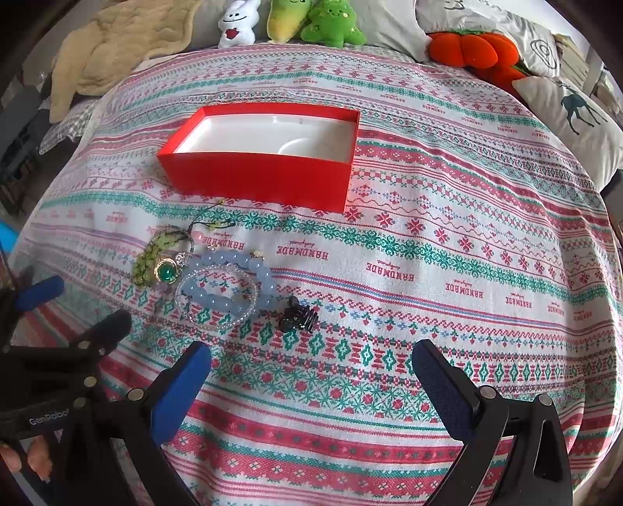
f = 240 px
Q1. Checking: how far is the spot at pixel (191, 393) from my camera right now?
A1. 7.9 cm

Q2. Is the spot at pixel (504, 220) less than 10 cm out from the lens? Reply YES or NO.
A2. NO

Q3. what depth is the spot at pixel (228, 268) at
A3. 18.2 cm

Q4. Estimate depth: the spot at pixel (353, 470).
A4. 11.5 cm

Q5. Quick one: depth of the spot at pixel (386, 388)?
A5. 14.1 cm

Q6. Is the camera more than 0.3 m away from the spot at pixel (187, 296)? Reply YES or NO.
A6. NO

